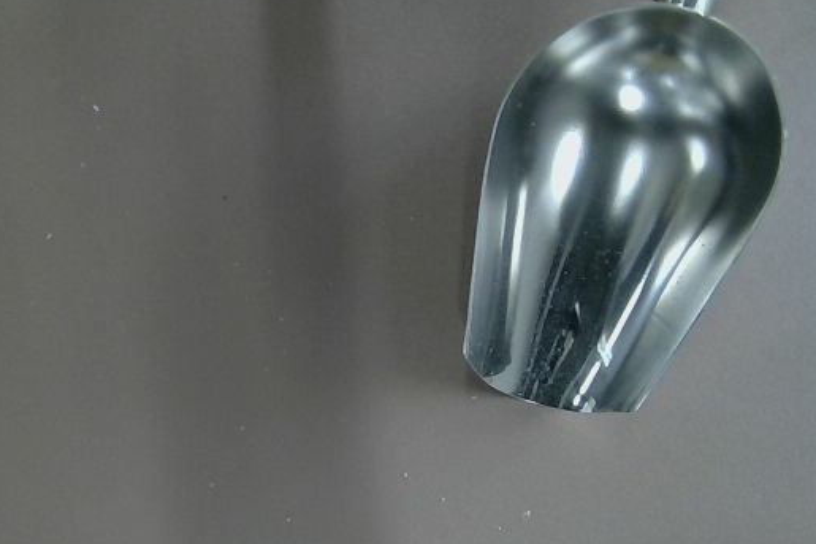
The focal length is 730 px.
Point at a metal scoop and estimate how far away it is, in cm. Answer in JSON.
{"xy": [634, 156], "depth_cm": 26.4}
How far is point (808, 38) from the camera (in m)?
0.281
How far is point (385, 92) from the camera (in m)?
0.296
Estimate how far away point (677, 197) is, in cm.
26.1
